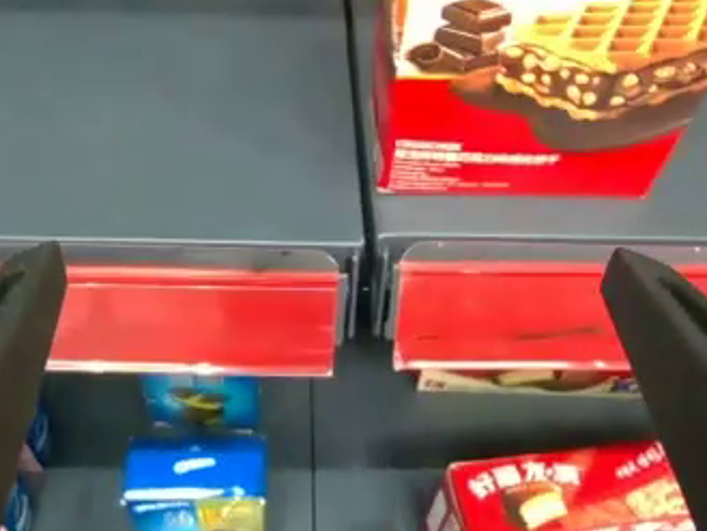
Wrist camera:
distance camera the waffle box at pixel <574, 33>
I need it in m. 0.201 metres.
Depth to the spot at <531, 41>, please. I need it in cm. 20.2 centimetres.
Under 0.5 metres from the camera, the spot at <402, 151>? Yep.
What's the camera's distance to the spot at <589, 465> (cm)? 49.9 centimetres.
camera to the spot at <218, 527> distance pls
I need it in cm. 48.7 centimetres.
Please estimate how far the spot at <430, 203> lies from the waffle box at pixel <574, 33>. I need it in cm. 7.0 centimetres.
